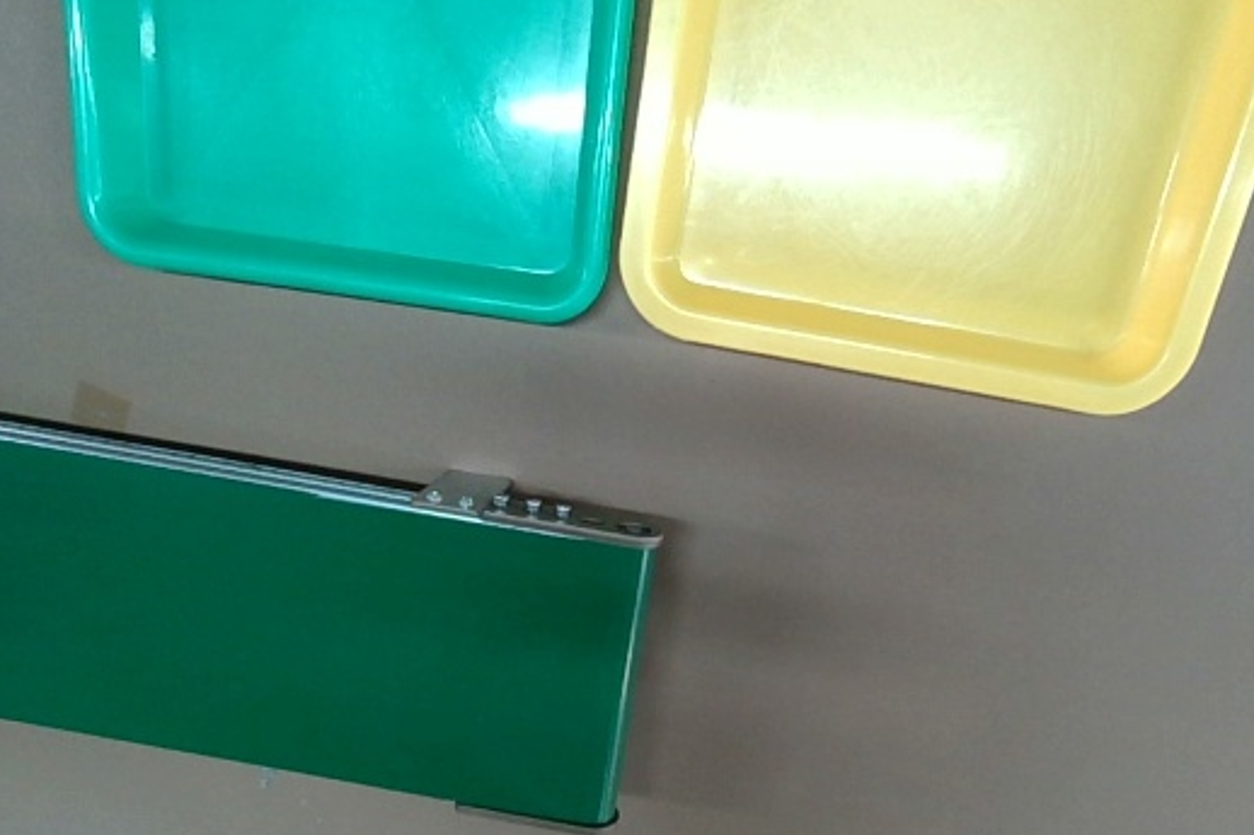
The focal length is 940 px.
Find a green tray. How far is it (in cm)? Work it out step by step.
Location: (337, 122)
Opposite edges: (76, 150), (620, 150)
Size in the image = 620 - 76 = 544 px
Physical size ~ 25.4 cm
Distance = focal length * physical size / size in the image = 940 * 25.4 / 544 = 43.9 cm
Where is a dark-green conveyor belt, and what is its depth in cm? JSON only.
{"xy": [265, 657], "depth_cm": 45.5}
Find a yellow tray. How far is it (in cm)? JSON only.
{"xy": [964, 194], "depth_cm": 42.9}
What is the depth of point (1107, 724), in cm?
50.8
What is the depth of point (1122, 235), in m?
0.43
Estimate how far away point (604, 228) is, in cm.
42.6
